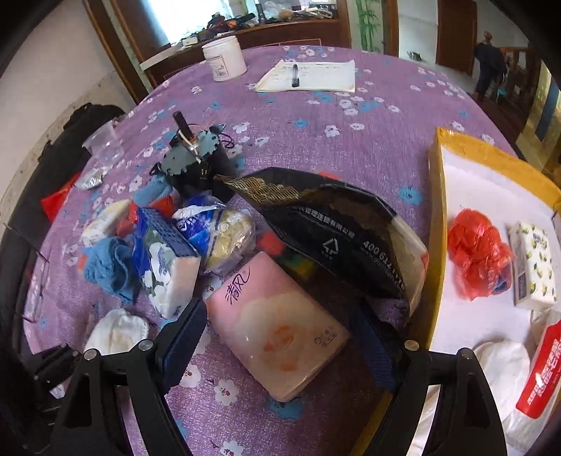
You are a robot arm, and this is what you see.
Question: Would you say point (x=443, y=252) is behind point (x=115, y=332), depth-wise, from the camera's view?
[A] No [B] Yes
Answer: [A]

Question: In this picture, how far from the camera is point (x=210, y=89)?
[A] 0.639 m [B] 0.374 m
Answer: [B]

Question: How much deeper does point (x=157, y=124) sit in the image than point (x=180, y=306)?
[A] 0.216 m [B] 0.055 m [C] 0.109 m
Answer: [A]

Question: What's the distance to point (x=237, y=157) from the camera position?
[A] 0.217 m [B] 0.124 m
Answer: [A]

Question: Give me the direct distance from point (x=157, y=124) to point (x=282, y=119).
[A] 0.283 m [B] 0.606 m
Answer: [A]

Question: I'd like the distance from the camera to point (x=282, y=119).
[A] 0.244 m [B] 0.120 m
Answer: [A]

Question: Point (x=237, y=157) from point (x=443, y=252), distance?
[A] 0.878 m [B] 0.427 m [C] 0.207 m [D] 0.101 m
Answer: [C]

